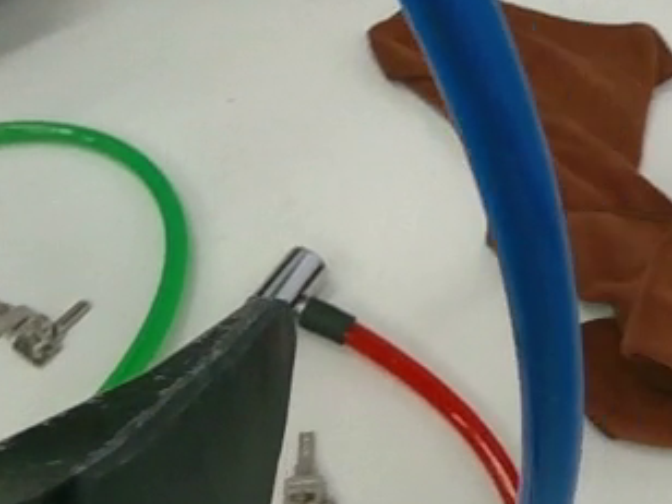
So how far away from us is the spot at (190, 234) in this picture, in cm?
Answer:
~54.3 cm
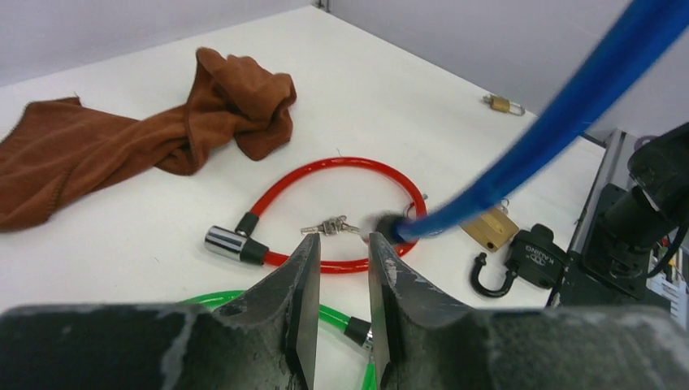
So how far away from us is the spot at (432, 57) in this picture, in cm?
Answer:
~80.7 cm
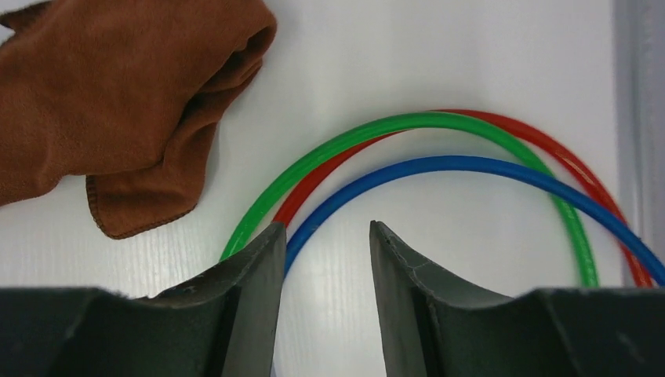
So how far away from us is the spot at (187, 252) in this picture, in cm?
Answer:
~25.5 cm
